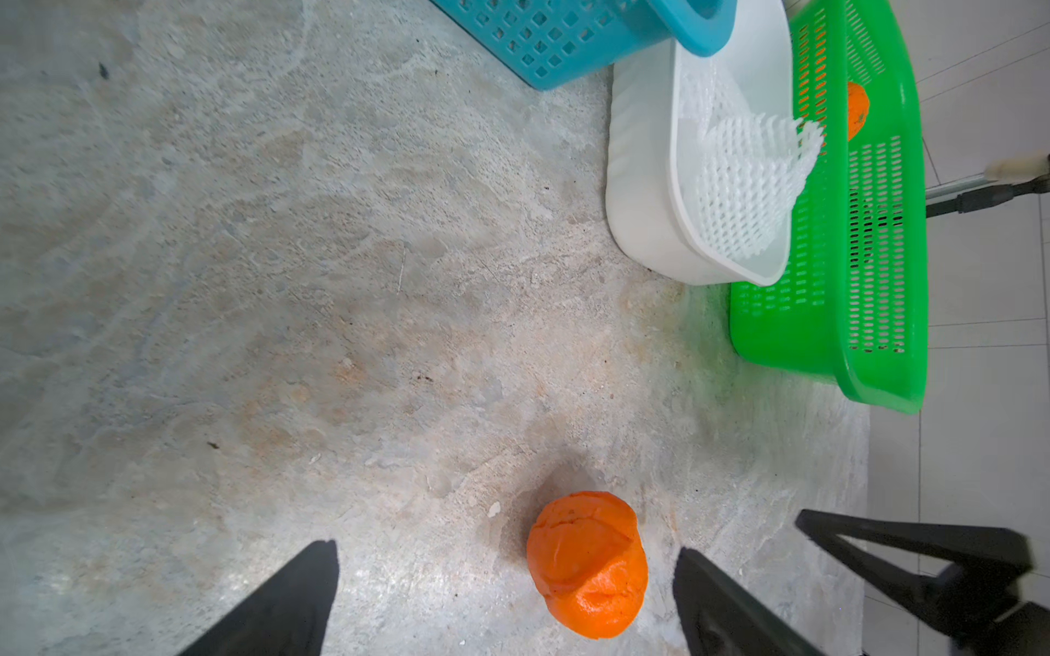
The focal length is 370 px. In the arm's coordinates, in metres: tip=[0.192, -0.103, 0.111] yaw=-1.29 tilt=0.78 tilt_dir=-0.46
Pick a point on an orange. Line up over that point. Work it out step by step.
Orange: at (589, 561)
Going straight down, the gripper lands at: (393, 469)
Gap right in the image ≈ 0.084 m
Gap up in the image ≈ -0.044 m
Image right, in the arm's axes = (cos(yaw), sin(yaw)) = (cos(-1.29), sin(-1.29)) = (0.277, -0.961)
Image up, in the arm's axes = (-sin(yaw), cos(yaw)) = (0.961, 0.277)
Move = gap right * image right + gap up * image up = 0.084 * (0.277, -0.961) + (-0.044) * (0.961, 0.277) = (-0.019, -0.093) m
New position = tip + move = (0.192, -0.103) + (-0.019, -0.093) = (0.173, -0.196) m
Distance to move = sqrt((-0.019)^2 + (-0.093)^2) = 0.095 m
Already lined up (within 0.02 m)? 0.095 >= 0.02, so no
